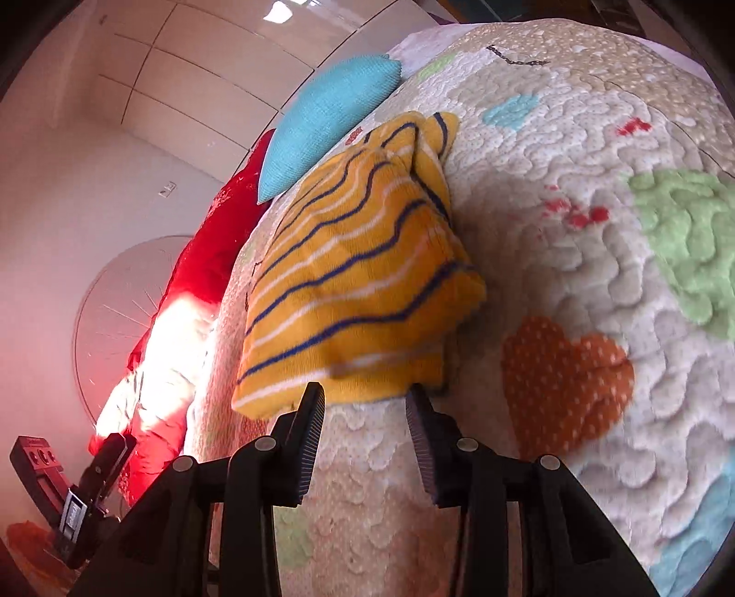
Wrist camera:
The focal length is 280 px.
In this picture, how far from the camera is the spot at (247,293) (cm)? 52.8cm
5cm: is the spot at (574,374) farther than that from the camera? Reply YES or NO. YES
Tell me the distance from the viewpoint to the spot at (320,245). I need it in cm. 18.4cm
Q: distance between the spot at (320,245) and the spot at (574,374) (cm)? 16.3cm
